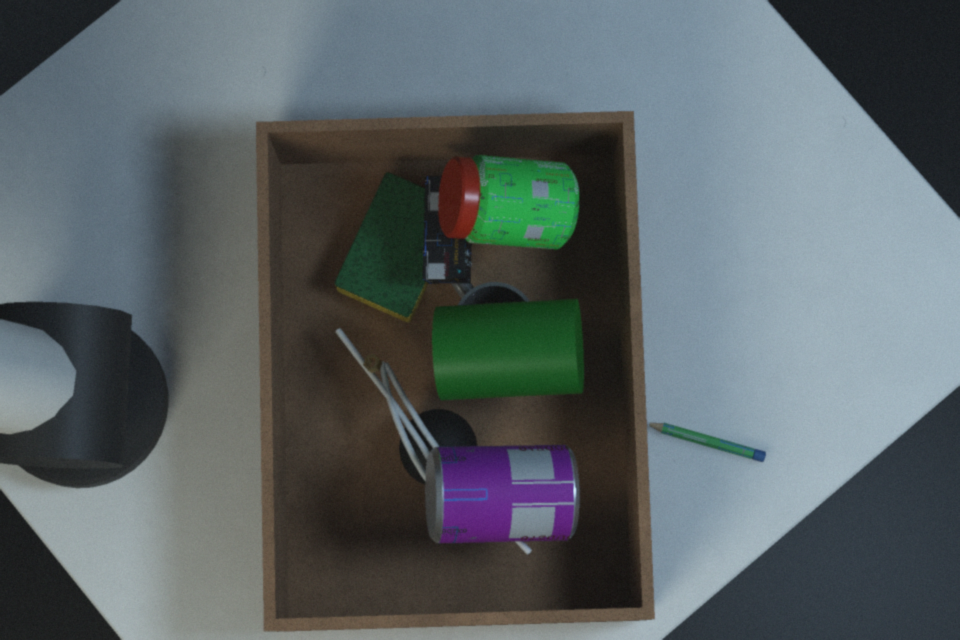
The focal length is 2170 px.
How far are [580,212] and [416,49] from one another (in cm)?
19.9

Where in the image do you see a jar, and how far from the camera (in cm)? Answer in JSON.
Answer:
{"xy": [508, 201], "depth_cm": 167.3}

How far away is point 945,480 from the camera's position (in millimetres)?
2538

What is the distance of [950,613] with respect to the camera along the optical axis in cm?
251.6

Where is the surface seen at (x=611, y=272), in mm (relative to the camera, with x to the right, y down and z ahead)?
(110, -40, 1820)

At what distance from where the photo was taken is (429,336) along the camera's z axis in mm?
1812

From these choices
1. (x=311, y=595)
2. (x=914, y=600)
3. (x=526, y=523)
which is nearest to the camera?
(x=526, y=523)

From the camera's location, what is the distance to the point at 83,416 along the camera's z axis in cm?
164.8

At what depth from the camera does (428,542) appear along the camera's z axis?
5.864ft

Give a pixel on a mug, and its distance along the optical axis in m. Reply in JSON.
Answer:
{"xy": [508, 349], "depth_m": 1.655}

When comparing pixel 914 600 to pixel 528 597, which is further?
pixel 914 600

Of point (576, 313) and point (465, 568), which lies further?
point (465, 568)

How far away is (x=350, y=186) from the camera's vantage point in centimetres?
183.0

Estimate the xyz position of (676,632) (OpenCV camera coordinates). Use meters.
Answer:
(0.228, 0.362, 2.512)

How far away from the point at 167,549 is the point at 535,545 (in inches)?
11.95

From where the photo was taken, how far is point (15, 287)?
1.82 m

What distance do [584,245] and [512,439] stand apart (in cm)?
17.5

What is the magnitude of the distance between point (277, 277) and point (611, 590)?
375mm

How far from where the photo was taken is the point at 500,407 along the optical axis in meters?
1.80
